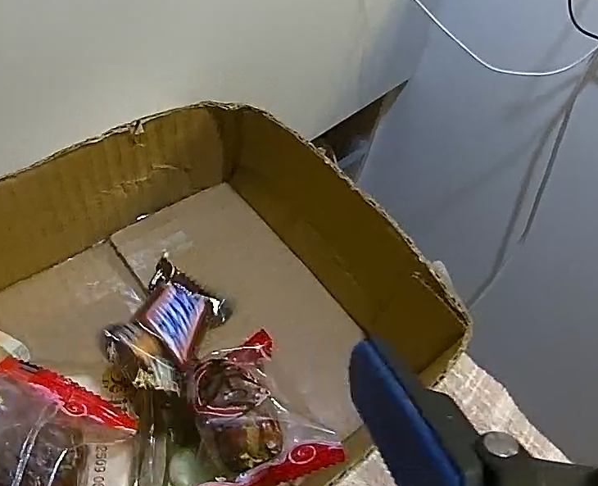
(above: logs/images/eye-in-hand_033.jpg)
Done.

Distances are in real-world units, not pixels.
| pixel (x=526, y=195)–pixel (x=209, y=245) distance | 19.5 inches |
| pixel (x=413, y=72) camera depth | 25.0 inches |
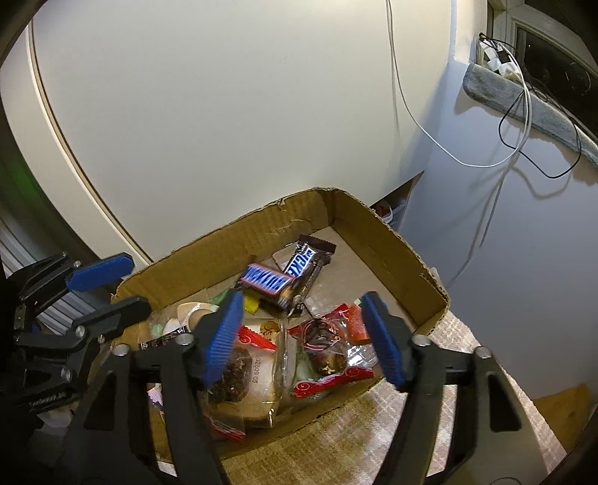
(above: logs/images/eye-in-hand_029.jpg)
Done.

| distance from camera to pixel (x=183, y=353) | 2.5 inches |
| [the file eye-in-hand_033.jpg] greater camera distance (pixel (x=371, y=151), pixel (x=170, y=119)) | pixel (x=371, y=151) |
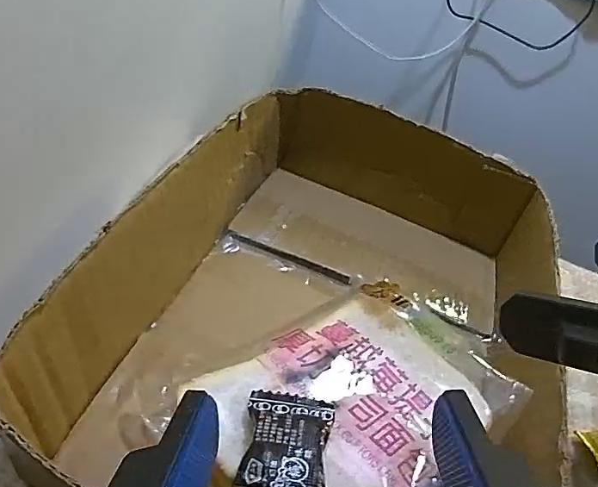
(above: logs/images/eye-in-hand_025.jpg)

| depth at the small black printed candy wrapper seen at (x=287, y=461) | 5.6 inches |
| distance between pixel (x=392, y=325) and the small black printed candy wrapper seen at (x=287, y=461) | 3.2 inches |
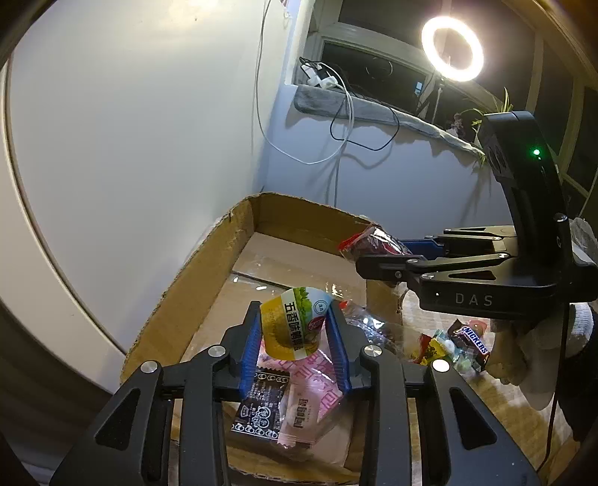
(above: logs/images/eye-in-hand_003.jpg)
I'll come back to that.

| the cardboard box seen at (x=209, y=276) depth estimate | 7.9 inches |
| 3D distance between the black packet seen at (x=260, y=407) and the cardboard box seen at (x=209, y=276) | 5.0 inches |
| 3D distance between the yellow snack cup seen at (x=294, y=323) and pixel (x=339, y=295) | 5.9 inches |
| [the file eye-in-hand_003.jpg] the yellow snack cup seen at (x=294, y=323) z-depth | 4.1 inches |
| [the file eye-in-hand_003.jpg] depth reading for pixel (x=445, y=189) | 24.4 inches |
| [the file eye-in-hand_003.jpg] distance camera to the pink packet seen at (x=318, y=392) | 4.8 inches |
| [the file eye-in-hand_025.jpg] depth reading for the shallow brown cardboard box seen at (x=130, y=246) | 7.7 inches |
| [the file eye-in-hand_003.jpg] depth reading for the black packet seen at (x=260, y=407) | 4.3 inches |
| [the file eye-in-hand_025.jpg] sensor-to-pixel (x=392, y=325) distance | 8.1 inches |
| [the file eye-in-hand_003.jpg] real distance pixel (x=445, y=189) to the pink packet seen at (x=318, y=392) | 29.3 inches |
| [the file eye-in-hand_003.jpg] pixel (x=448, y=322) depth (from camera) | 9.5 inches |
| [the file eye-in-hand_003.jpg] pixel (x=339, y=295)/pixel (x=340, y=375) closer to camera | pixel (x=340, y=375) |
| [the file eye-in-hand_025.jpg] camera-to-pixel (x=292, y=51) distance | 24.0 inches |
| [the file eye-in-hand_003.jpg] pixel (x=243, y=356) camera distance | 3.0 inches |
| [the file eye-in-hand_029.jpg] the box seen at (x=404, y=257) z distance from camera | 7.1 inches |
